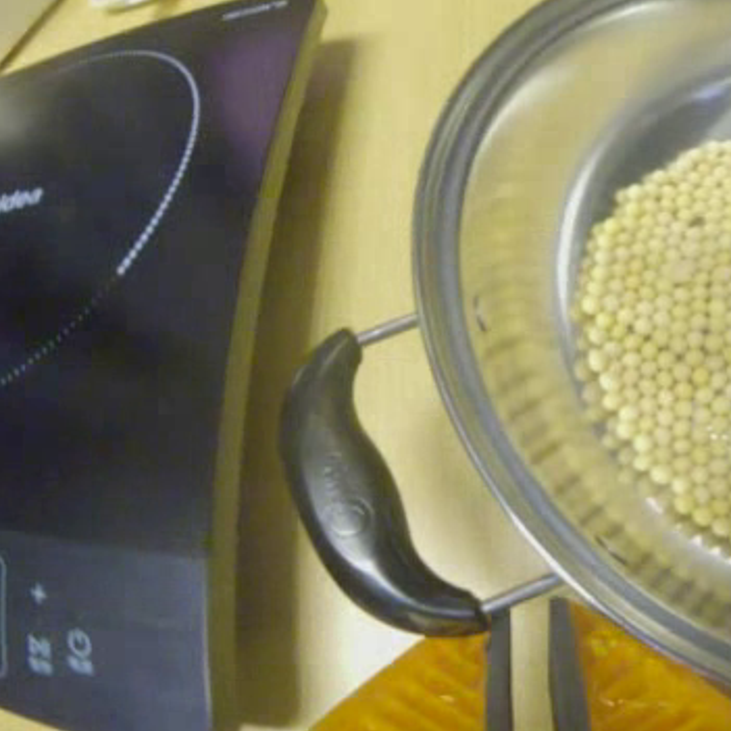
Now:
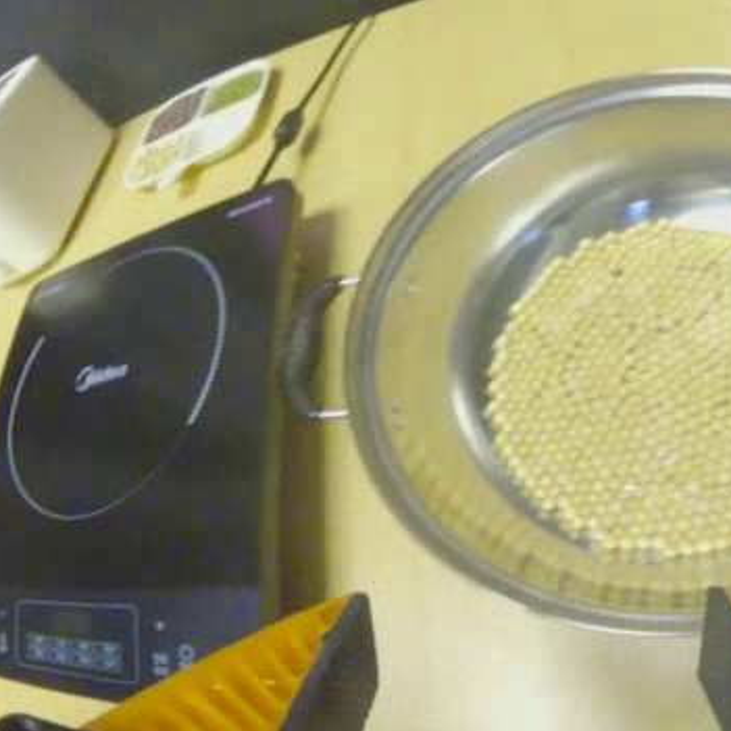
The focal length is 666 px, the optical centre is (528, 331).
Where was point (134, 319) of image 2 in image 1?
[67, 142]
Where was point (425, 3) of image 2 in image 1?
out of view
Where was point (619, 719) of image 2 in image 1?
out of view
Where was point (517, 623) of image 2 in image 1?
hidden
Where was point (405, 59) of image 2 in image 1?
out of view
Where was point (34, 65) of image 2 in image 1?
out of view
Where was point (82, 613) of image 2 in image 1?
out of view
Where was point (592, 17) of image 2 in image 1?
out of view
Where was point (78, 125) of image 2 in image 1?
out of view
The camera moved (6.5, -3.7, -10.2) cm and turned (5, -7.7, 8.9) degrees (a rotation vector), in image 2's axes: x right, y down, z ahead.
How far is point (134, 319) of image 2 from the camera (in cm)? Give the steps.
Same point in image 1: (67, 142)
Lens distortion: too large to triangulate
Depth by eye ~ 37.4 cm
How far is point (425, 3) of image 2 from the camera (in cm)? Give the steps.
Same point in image 1: out of view, so can't triangulate
Depth by eye ~ 60.6 cm
